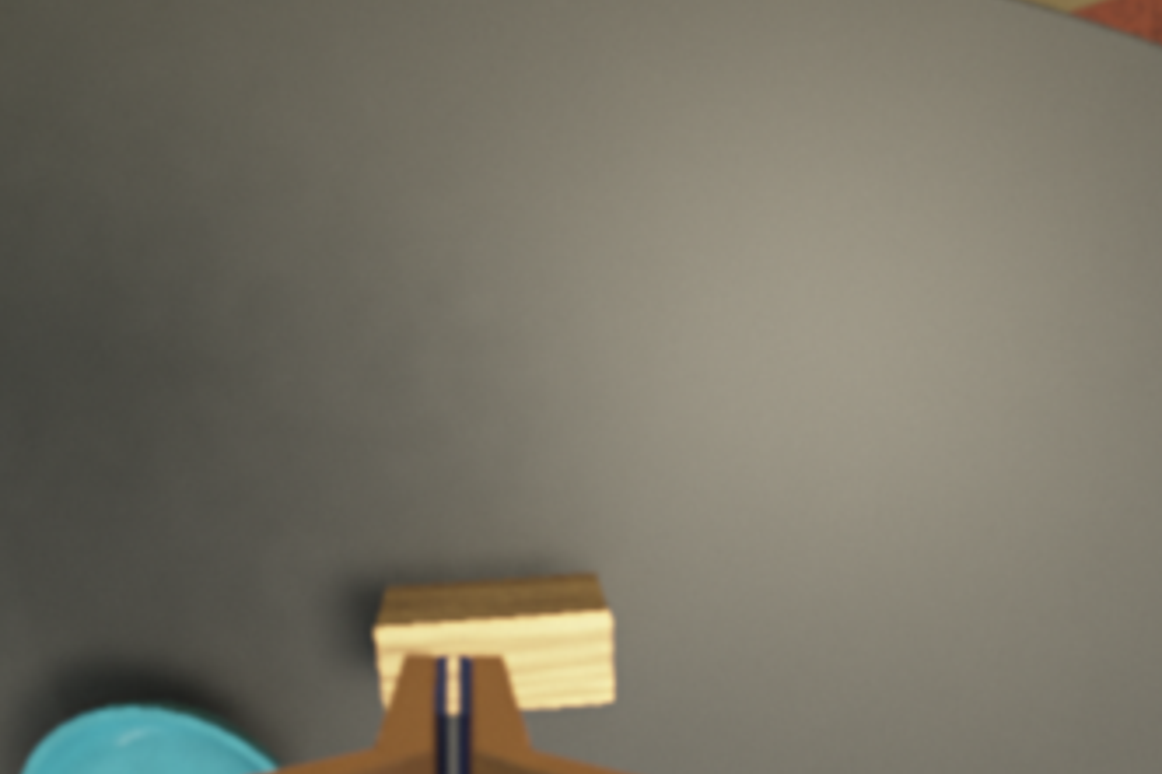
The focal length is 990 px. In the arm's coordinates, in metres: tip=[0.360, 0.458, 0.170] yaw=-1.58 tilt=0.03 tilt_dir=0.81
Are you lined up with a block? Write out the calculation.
Block: pixel (509, 621)
Going straight down, the gripper lands at: (467, 486)
Gap right in the image ≈ 0.010 m
Gap up in the image ≈ -0.025 m
Image right, in the arm's axes = (cos(yaw), sin(yaw)) = (cos(-1.58), sin(-1.58)) = (-0.009, -1.000)
Image up, in the arm's axes = (-sin(yaw), cos(yaw)) = (1.000, -0.009)
Move = gap right * image right + gap up * image up = 0.010 * (-0.009, -1.000) + (-0.025) * (1.000, -0.009) = (-0.025, -0.010) m
New position = tip + move = (0.360, 0.458) + (-0.025, -0.010) = (0.335, 0.448) m
Distance to move = sqrt((-0.025)^2 + (-0.010)^2) = 0.027 m
Lined up (within 0.02 m)? 0.027 >= 0.02, so no
